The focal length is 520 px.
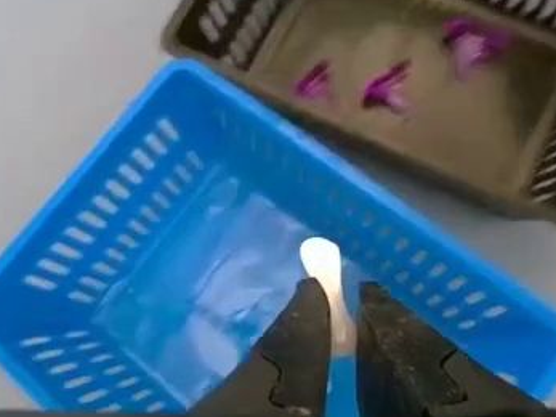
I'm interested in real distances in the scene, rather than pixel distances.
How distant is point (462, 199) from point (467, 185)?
47 mm

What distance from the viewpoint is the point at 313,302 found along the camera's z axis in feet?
0.309

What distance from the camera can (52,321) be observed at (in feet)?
0.617

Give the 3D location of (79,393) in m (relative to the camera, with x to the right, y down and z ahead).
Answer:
(-0.063, 0.059, 0.161)

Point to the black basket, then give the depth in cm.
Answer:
(439, 63), 22.4 cm

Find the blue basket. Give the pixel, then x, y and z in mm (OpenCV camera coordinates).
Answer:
[231,265], at (-19, 23, 210)

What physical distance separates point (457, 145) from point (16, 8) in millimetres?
220

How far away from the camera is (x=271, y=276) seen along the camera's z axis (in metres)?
0.207

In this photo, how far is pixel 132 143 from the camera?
17.7 centimetres

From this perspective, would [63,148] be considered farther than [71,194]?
Yes

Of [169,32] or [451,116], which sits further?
[451,116]

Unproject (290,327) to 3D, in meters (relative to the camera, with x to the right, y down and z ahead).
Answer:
(0.002, 0.019, 0.082)

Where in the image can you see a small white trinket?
(321, 265)

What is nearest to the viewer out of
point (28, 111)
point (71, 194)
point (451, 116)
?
point (71, 194)

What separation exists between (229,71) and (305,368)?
12.8 cm

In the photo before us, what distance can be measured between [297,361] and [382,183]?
6.13 inches

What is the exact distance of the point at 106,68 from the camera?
9.55 inches

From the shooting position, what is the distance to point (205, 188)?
218 millimetres

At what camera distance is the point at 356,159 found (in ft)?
0.721

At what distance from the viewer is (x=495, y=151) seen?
21.2 centimetres
